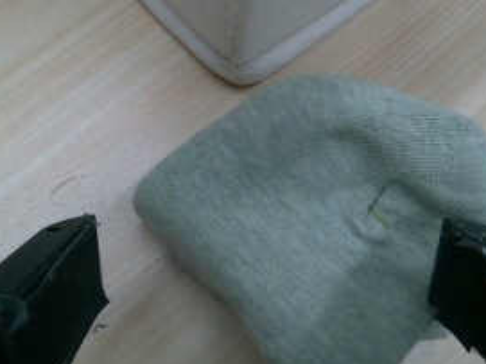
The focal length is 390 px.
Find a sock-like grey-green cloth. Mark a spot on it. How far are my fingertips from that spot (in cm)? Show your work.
Where the fingertips would meet: pixel (264, 241), depth ≈ 11.4 cm
Sock-like grey-green cloth: pixel (296, 205), depth ≈ 10.7 cm
Ahead = object depth - fingertip depth = 10.7 - 11.4 = -0.7 cm
Right of the fingertips ≈ 0.8 cm
Down from the fingertips ≈ -1.0 cm
Total distance = sqrt(ahead^2 + right^2 + down^2) = sqrt((-0.7)^2 + 0.8^2 + (-1.0)^2) = 1.5 cm
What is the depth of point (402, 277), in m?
0.094
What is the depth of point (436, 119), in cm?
9.4
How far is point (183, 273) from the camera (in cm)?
12.2
